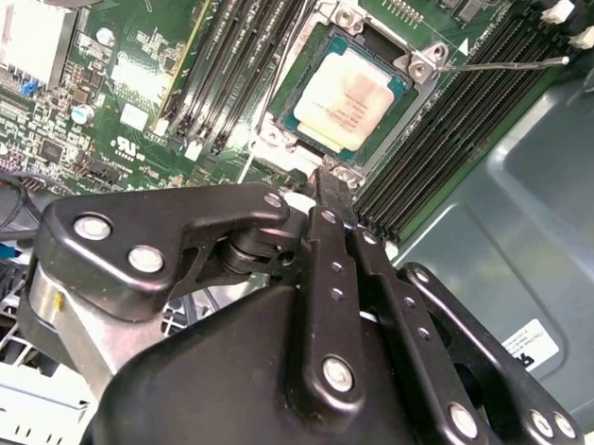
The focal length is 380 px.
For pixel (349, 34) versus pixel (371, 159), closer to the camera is pixel (349, 34).
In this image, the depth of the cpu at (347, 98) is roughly 19.5 centimeters.
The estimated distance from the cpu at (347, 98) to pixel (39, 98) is 16.9 centimeters.
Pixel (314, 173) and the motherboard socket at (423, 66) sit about 8.3 centimeters from each other.
